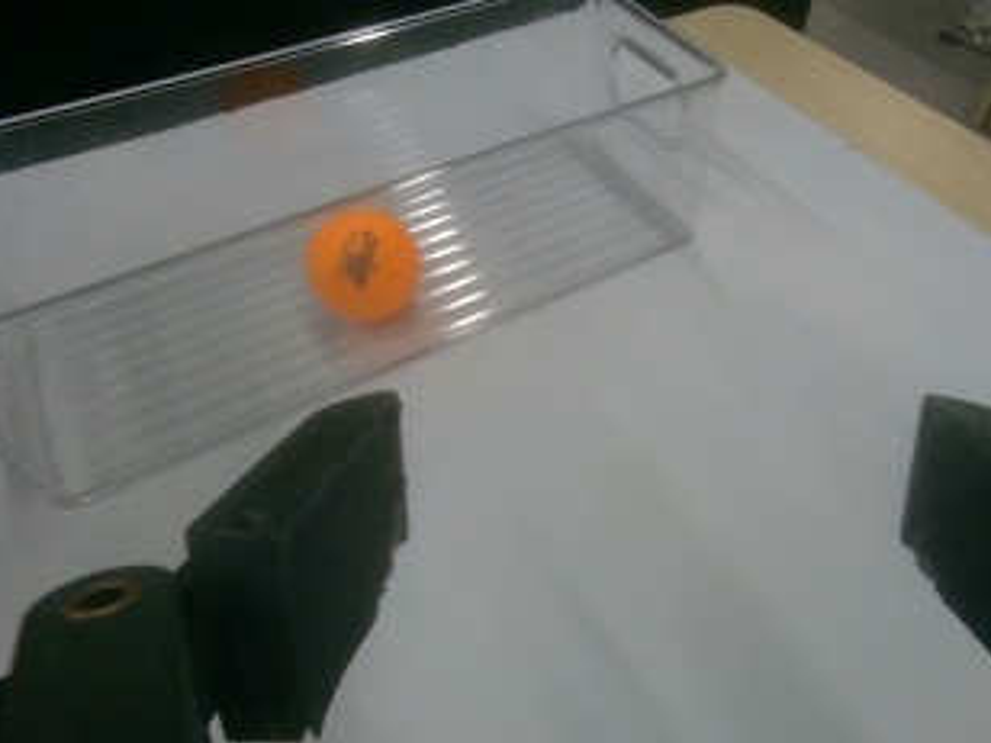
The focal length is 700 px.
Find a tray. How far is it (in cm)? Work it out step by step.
Pixel: (143, 213)
Endpoints: (272, 55), (356, 382)
Size in the image = √((356 − 272)² + (382 − 55)²) = 338 px
Actual size ≈ 12.2 cm
Depth = focal length × actual size / size in the image = 700 × 12.2 / 338 = 25.3 cm
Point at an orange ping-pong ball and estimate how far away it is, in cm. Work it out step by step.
Pixel: (361, 255)
Endpoints: (307, 265), (419, 265)
Size in the image = 419 − 307 = 112 px
Actual size ≈ 4.0 cm
Depth = focal length × actual size / size in the image = 700 × 4.0 / 112 = 25.0 cm
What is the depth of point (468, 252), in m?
0.24
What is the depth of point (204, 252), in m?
0.18
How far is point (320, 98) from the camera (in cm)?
26.7
